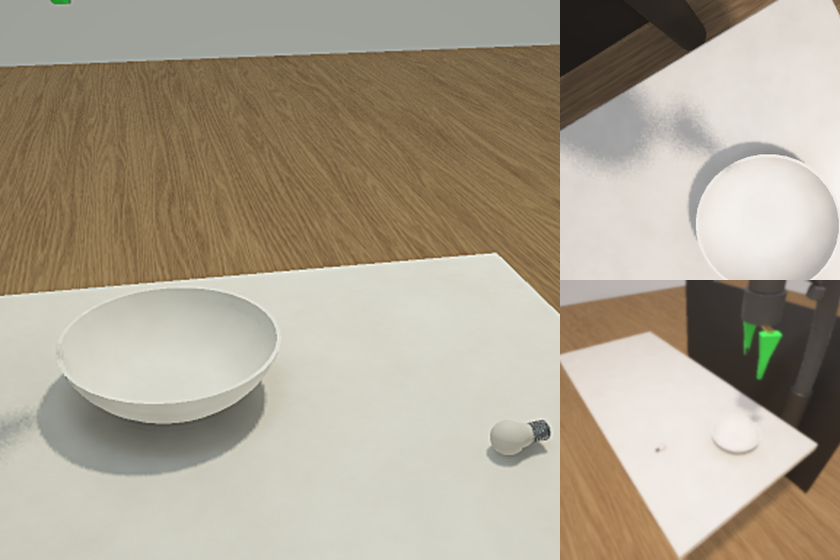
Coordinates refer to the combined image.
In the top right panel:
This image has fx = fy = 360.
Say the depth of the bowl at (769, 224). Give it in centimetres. Maybe 42.8 cm.
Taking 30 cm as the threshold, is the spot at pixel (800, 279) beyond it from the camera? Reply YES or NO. YES
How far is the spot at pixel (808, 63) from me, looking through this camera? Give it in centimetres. About 41.3 cm from the camera.
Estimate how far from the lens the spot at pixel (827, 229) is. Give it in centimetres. The camera is 39.2 cm from the spot at pixel (827, 229).
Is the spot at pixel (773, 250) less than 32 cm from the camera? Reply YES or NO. NO
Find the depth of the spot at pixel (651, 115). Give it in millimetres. Roughly 452 mm from the viewpoint.
